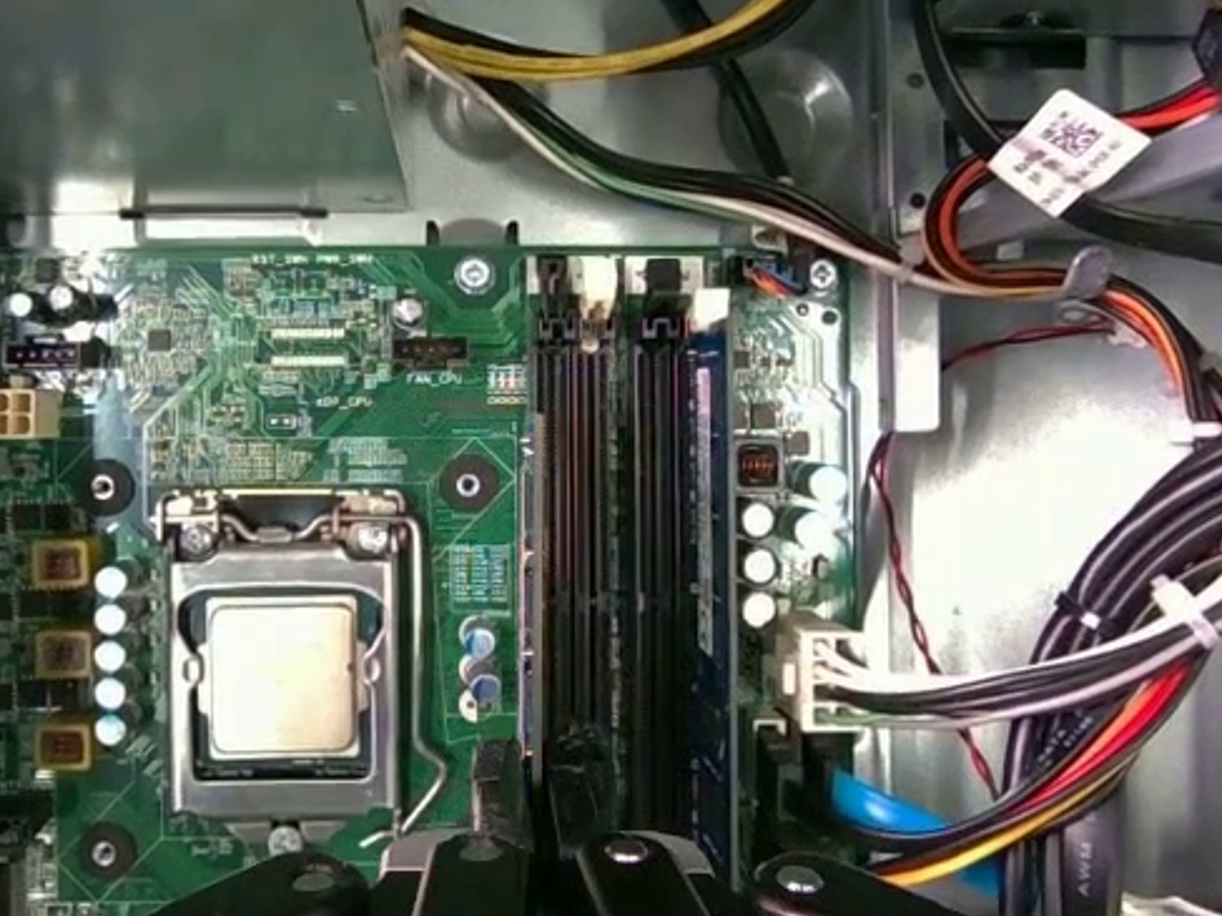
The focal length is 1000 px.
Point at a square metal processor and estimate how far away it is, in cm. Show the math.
Pixel: (279, 691)
Opposite edges: (281, 598), (281, 756)
Span in the image = 756 - 598 = 158 px
True span ~ 3.2 cm
Depth = focal length * true span / span in the image = 1000 * 3.2 / 158 = 20.3 cm
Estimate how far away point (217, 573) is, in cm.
20.1
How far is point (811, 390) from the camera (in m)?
0.21
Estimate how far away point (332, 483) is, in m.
0.21
